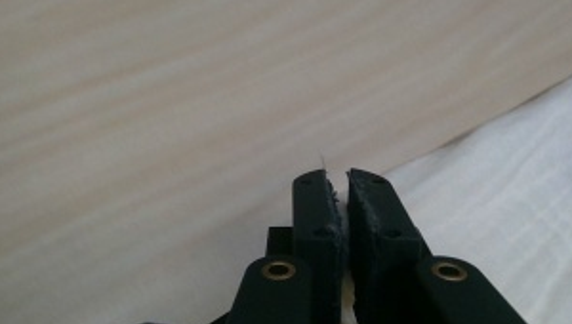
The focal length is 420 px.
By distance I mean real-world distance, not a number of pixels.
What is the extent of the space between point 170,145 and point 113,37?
0.066 m

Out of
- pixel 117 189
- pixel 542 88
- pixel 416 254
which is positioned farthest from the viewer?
pixel 542 88

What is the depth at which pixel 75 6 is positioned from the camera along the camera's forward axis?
0.193 metres

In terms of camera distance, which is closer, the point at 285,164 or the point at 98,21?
the point at 285,164

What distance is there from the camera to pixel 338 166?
14.9 centimetres

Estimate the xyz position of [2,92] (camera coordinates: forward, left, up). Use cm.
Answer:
(16.2, 10.8, 2.6)

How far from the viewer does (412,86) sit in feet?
0.568

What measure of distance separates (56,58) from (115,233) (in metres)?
0.087

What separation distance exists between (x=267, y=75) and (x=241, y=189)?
0.055 m

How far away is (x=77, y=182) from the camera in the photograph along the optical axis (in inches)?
5.56

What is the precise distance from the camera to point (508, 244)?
13.3 cm

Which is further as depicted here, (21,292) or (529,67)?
(529,67)

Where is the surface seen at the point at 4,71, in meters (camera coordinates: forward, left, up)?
(0.169, 0.111, 0.036)

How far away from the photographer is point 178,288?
12.2cm

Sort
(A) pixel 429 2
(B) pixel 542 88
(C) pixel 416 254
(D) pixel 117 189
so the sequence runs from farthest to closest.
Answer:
(A) pixel 429 2, (B) pixel 542 88, (D) pixel 117 189, (C) pixel 416 254

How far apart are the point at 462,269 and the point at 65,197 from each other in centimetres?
12.3

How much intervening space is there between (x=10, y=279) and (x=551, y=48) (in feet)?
0.770

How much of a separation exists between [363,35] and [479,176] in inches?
3.29

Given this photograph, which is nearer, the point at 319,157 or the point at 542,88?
the point at 319,157

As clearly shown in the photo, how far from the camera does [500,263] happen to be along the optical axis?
12.9cm

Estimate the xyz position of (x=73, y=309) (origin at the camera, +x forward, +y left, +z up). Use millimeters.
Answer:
(118, 60, -42)

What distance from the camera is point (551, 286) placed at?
125 mm

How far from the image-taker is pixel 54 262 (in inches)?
4.93
